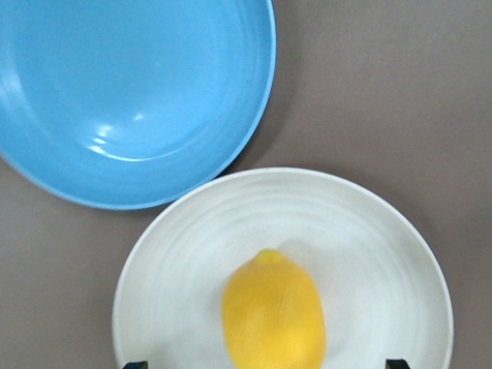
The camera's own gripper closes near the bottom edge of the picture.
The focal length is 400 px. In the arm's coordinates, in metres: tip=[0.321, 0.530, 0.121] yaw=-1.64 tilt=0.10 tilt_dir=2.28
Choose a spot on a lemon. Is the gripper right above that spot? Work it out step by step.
Lemon: pixel (274, 329)
Spot straight below the gripper: (280, 311)
Error right in the image ≈ -0.003 m
Error up in the image ≈ -0.008 m
Image right, in the arm's axes = (cos(yaw), sin(yaw)) = (cos(-1.64), sin(-1.64)) = (-0.069, -0.998)
Image up, in the arm's axes = (-sin(yaw), cos(yaw)) = (0.998, -0.069)
Move = error right × image right + error up × image up = -0.003 × (-0.069, -0.998) + (-0.008) × (0.998, -0.069) = (-0.008, 0.004) m
Target = tip + move = (0.321, 0.530) + (-0.008, 0.004) = (0.313, 0.534) m
Length of the move = √((-0.008)² + 0.004²) = 0.009 m
Lined up (within 0.02 m)? 0.009 < 0.02, so yes
